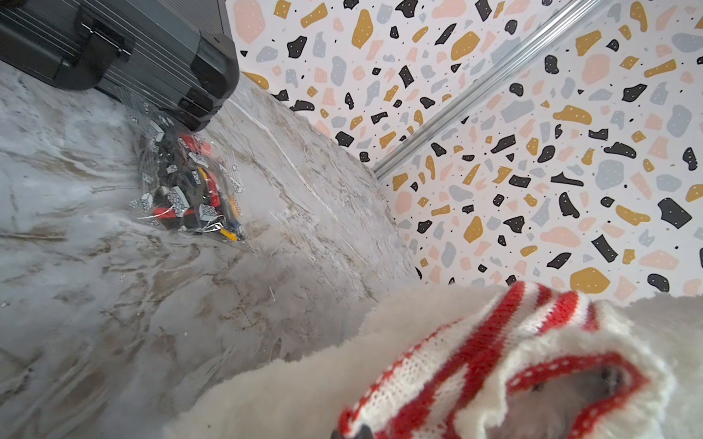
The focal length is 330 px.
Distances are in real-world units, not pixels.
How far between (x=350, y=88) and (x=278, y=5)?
0.697 ft

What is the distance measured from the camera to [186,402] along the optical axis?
0.220 metres

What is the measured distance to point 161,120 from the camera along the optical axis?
30.9 cm

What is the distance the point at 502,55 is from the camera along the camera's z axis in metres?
0.831

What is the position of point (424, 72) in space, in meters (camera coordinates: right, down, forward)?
(0.165, -0.305, 0.789)

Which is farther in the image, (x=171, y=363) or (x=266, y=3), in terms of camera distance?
(x=266, y=3)

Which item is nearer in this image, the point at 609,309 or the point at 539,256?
the point at 609,309

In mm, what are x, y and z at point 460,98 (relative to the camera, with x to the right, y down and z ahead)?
(276, -281, 880)

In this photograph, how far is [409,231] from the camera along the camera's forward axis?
90.2cm

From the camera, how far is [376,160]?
95.9 centimetres

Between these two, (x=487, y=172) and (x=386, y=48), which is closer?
(x=386, y=48)

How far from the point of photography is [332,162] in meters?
0.705

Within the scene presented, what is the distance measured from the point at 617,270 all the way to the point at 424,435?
0.773m

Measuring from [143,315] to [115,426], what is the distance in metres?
0.071

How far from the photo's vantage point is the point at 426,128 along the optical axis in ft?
3.003

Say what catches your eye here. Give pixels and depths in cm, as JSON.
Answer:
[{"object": "red-and-white knit", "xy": [460, 374], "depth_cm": 9.2}]

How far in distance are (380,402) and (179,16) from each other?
13.22 inches

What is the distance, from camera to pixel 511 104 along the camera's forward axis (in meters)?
0.847
